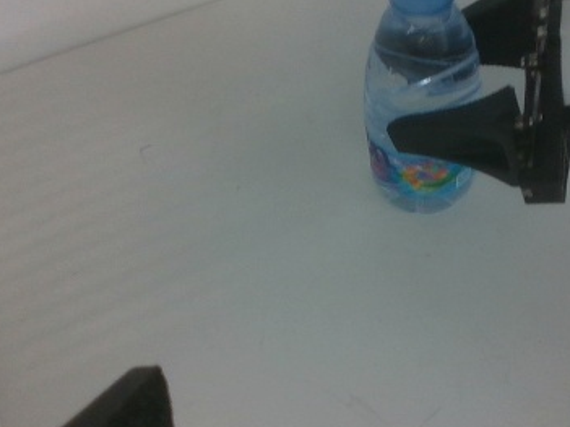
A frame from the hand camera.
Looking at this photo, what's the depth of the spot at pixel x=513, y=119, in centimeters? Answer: about 33.1 centimeters
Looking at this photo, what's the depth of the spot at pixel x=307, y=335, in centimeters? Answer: about 41.8 centimeters
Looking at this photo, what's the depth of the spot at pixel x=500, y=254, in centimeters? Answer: about 43.1 centimeters
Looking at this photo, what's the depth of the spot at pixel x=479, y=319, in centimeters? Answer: about 40.8 centimeters
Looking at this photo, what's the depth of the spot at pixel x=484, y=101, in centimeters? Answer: about 35.2 centimeters
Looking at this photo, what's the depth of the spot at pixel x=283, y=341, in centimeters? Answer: about 41.8 centimeters
